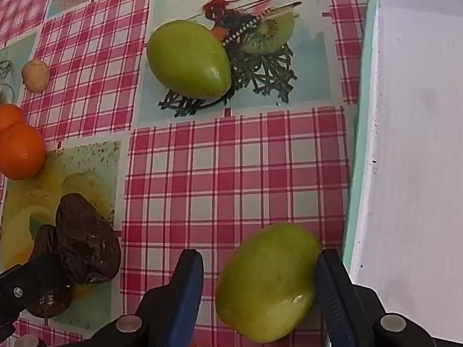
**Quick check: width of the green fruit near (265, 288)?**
about 3.4 centimetres

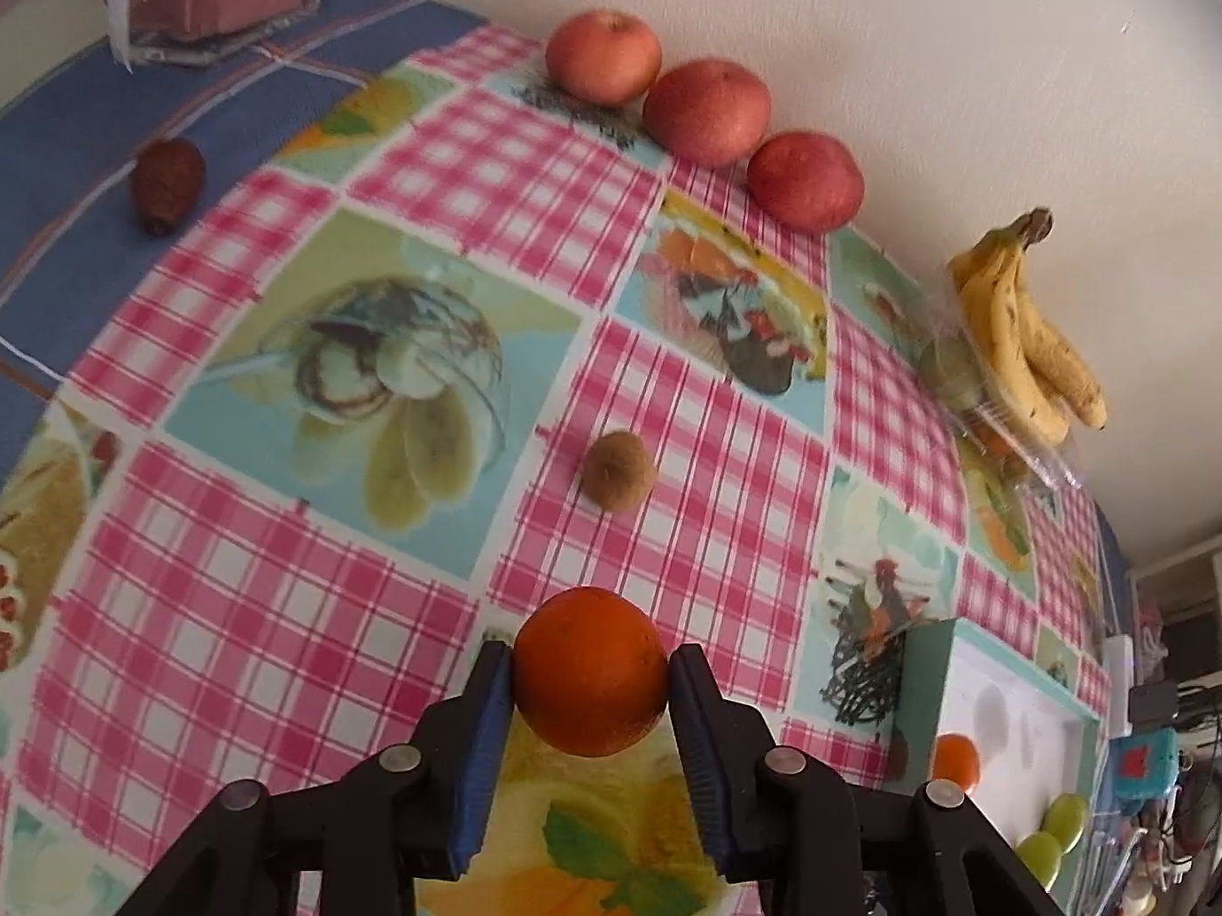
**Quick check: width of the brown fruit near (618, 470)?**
about 2.4 centimetres

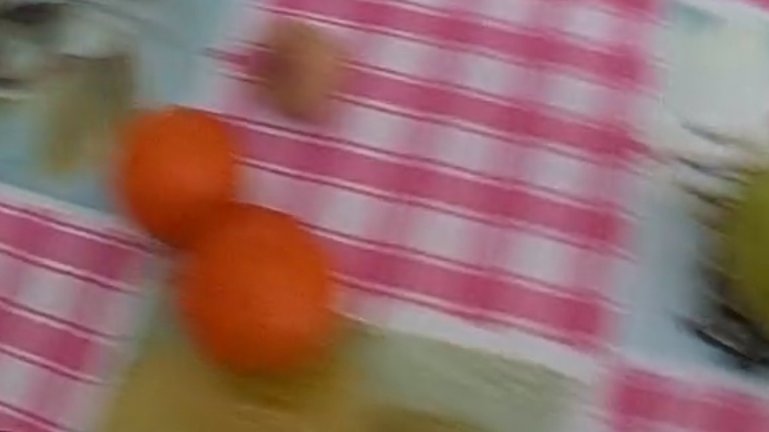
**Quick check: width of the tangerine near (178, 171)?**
about 3.1 centimetres

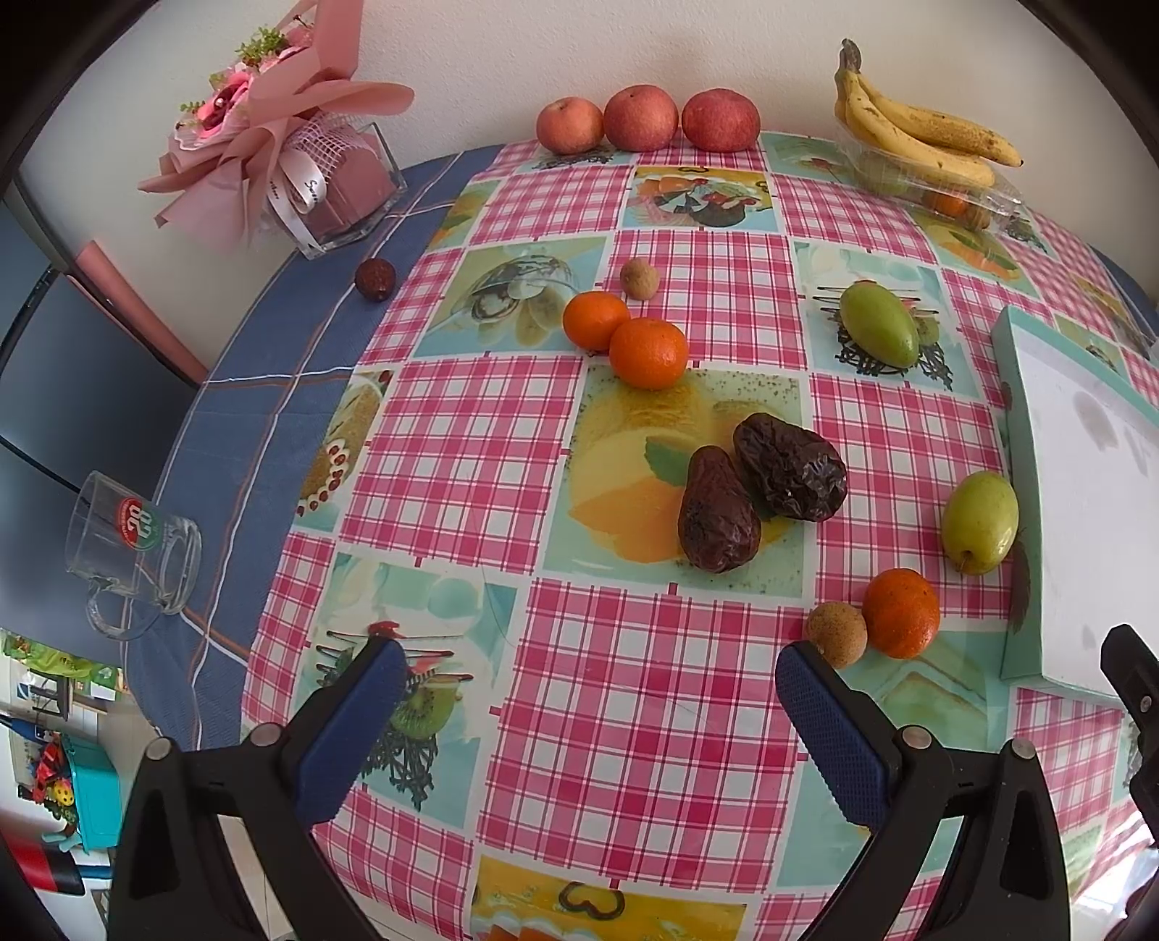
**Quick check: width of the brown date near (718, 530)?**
about 3.0 centimetres

